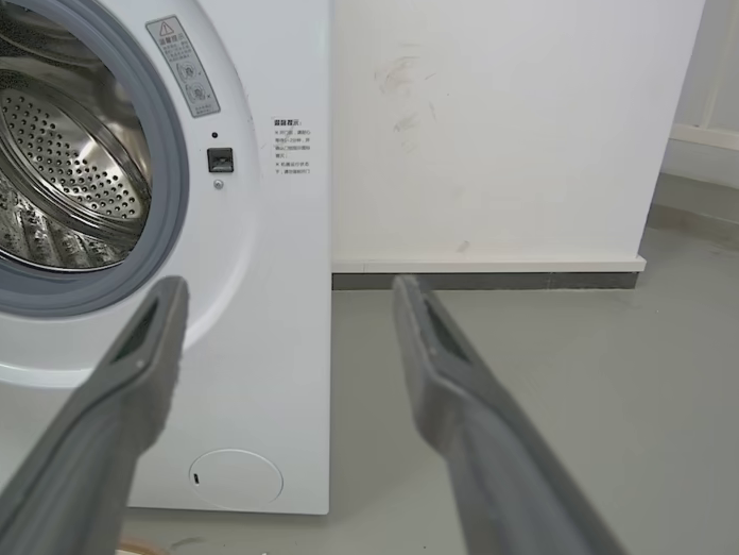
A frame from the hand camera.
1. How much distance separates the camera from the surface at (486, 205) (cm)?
about 111.9 centimetres
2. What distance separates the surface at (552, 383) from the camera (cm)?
about 96.0 centimetres
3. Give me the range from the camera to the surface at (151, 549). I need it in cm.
about 47.0 centimetres
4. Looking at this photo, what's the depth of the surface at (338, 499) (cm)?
about 72.3 centimetres
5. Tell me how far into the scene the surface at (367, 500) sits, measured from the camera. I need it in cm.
about 72.6 centimetres
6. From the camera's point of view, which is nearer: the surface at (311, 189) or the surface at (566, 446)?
the surface at (311, 189)
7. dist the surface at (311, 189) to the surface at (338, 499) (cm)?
about 46.6 centimetres
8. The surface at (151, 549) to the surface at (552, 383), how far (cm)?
about 71.0 centimetres
